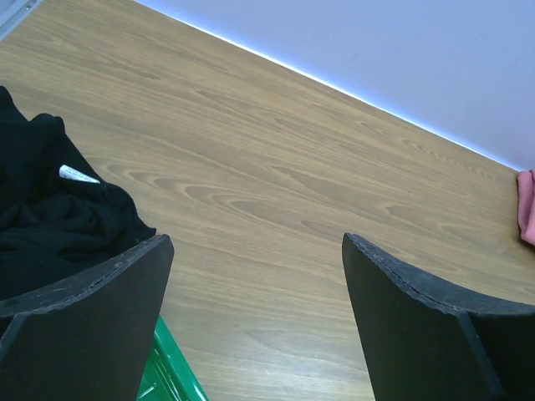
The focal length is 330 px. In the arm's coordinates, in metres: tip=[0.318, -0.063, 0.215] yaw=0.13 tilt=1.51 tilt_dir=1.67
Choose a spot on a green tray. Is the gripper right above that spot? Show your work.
Green tray: pixel (168, 380)
Where the gripper would land: (182, 338)
Offset right in the image ≈ -0.009 m
Offset up in the image ≈ -0.037 m
Image right, in the arm's axes = (cos(yaw), sin(yaw)) = (cos(0.13), sin(0.13)) = (0.992, 0.130)
Image up, in the arm's axes = (-sin(yaw), cos(yaw)) = (-0.130, 0.992)
Move = offset right × image right + offset up × image up = -0.009 × (0.992, 0.130) + (-0.037) × (-0.130, 0.992) = (-0.004, -0.038) m
Goal = tip + move = (0.318, -0.063) + (-0.004, -0.038) = (0.314, -0.101) m
Length of the move = √((-0.004)² + (-0.038)²) = 0.038 m
Lined up (within 0.02 m)? 0.038 ≥ 0.02, so no
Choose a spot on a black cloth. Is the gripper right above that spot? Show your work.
Black cloth: pixel (63, 225)
Where the gripper would land: (182, 338)
Offset right in the image ≈ -0.101 m
Offset up in the image ≈ 0.040 m
Image right, in the arm's axes = (cos(yaw), sin(yaw)) = (cos(0.13), sin(0.13)) = (0.992, 0.130)
Image up, in the arm's axes = (-sin(yaw), cos(yaw)) = (-0.130, 0.992)
Move = offset right × image right + offset up × image up = -0.101 × (0.992, 0.130) + 0.040 × (-0.130, 0.992) = (-0.105, 0.027) m
Goal = tip + move = (0.318, -0.063) + (-0.105, 0.027) = (0.213, -0.036) m
Length of the move = √((-0.105)² + 0.027²) = 0.108 m
Lined up (within 0.02 m)? 0.108 ≥ 0.02, so no
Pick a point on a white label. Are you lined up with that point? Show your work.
White label: pixel (68, 173)
Where the gripper would land: (182, 338)
Offset right in the image ≈ -0.118 m
Offset up in the image ≈ 0.097 m
Image right, in the arm's axes = (cos(yaw), sin(yaw)) = (cos(0.13), sin(0.13)) = (0.992, 0.130)
Image up, in the arm's axes = (-sin(yaw), cos(yaw)) = (-0.130, 0.992)
Move = offset right × image right + offset up × image up = -0.118 × (0.992, 0.130) + 0.097 × (-0.130, 0.992) = (-0.130, 0.081) m
Goal = tip + move = (0.318, -0.063) + (-0.130, 0.081) = (0.188, 0.018) m
Length of the move = √((-0.130)² + 0.081²) = 0.153 m
Lined up (within 0.02 m)? 0.153 ≥ 0.02, so no
